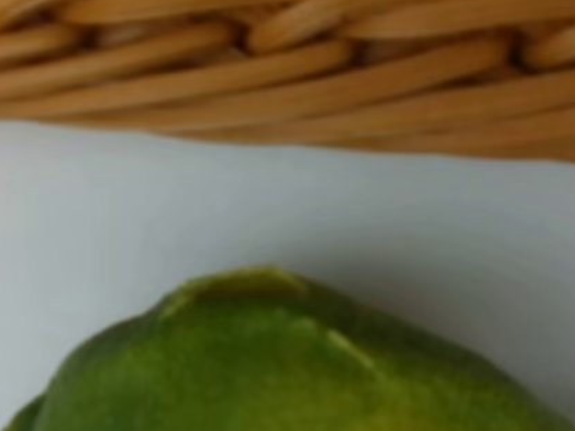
Tell me how far into the scene pixel column 20, row 277 sits, measured from the camera.
around 15.1 cm
Estimate how far from the lens pixel column 510, row 243 is.
around 14.9 cm
What distance is pixel column 281, row 219 from the camera at?
around 15.0 cm
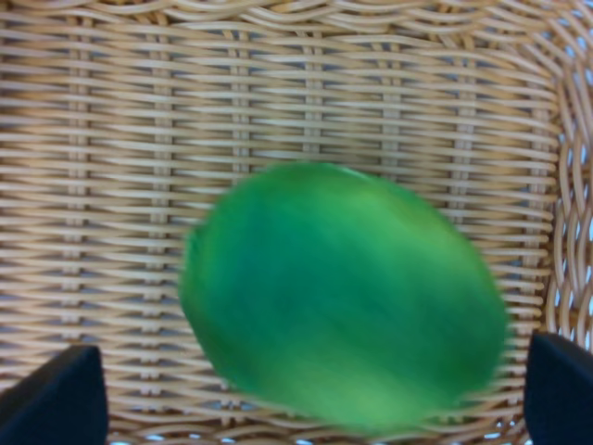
Tell me how far into the scene the light tan basket at column 140, row 138 sits, measured from the camera.
around 18.6 cm
Estimate how far from the lens pixel column 162, row 354 is.
around 19.4 cm
What distance is pixel column 373, row 118 from the camera at?
around 19.3 cm
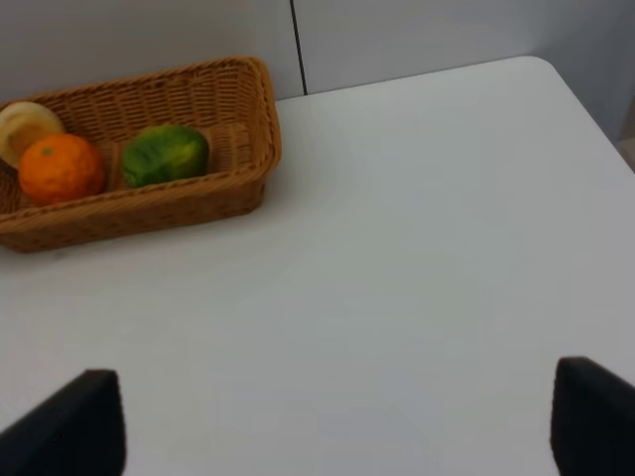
Tell me how far into the scene the pale yellowish fruit at column 27, row 127 sits, measured from the camera.
around 57.1 cm
Estimate how far from the lens the round bright orange at column 61, row 170 is.
around 53.5 cm
What distance is pixel column 504, row 104 from the camera at?
around 63.1 cm
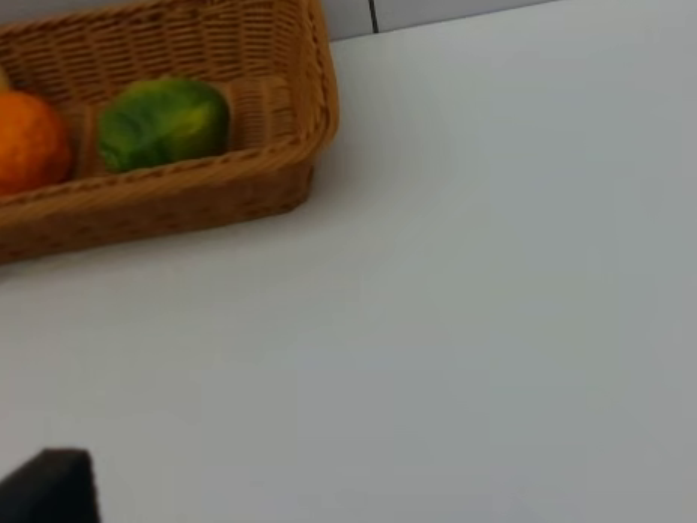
Tell me how far into the scene the tan basket at column 296, row 114 sits, measured from the camera.
around 60.4 cm
Estimate how far from the lens pixel column 409, row 167 is.
around 57.5 cm
What distance is pixel column 365, row 346 from the camera at?
around 47.8 cm
